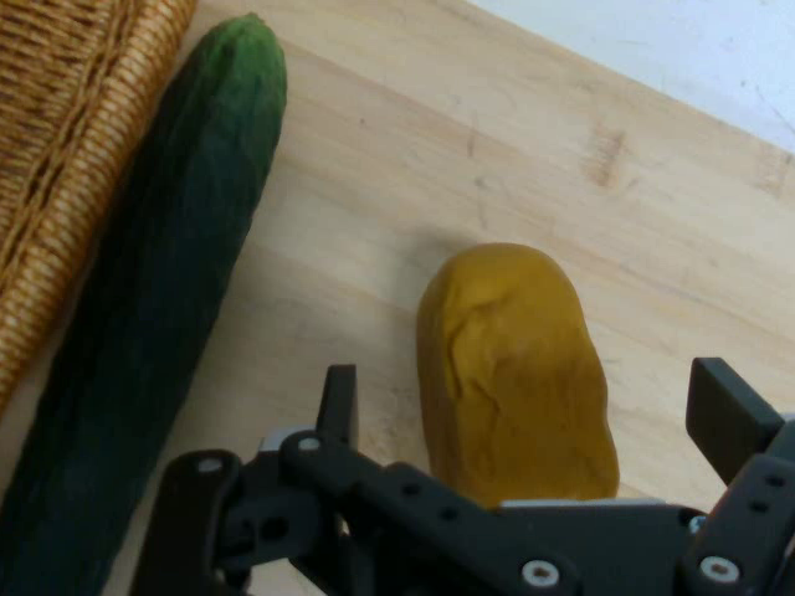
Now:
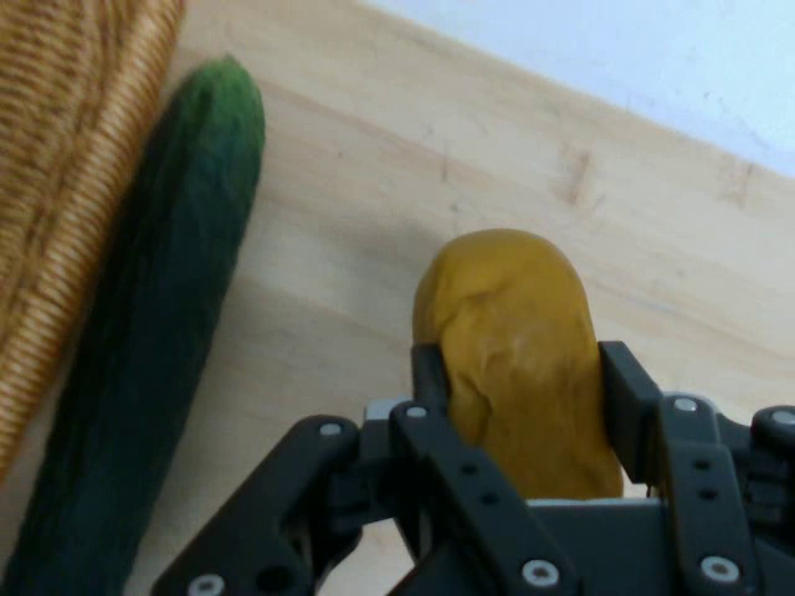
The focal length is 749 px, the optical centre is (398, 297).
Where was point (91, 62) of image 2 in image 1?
[109, 11]
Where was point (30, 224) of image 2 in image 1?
[34, 176]
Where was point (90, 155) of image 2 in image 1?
[104, 95]
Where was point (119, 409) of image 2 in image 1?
[122, 370]
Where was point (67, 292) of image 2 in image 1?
[71, 244]
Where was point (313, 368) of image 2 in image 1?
[325, 342]
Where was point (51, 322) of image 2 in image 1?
[52, 274]
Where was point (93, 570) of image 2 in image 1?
[86, 539]
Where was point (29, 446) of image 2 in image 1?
[24, 407]
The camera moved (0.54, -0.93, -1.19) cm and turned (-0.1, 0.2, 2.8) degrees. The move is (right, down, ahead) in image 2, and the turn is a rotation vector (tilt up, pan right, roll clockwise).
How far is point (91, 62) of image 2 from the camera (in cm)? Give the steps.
In image 1: (109, 11)
Lens distortion: small
Corrected for the turn = (109, 11) rotated by (0.1, -0.2, -2.8) degrees = (92, 24)
Disparity in y = 24 − 62 = -38 px
Pixels from centre = 24 − 297 = -273 px
Depth = (focal length × move down − pixels from centre × move ahead) ÷ disparity = (749 × (-0.93) − (-273) × (-1.19)) ÷ (-38) = (-696.57 − 324.87) ÷ (-38) = -1021.44 ÷ (-38) = 26.9 cm
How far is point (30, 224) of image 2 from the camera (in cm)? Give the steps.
In image 1: (34, 176)
Lens distortion: small
Corrected for the turn = (34, 176) rotated by (0.1, -0.2, -2.8) degrees = (25, 192)
Disparity in y = 192 − 224 = -32 px
Pixels from centre = 192 − 297 = -105 px
Depth = (focal length × move down − pixels from centre × move ahead) ÷ disparity = (749 × (-0.93) − (-105) × (-1.19)) ÷ (-32) = (-696.57 − 124.95) ÷ (-32) = -821.52 ÷ (-32) = 25.7 cm
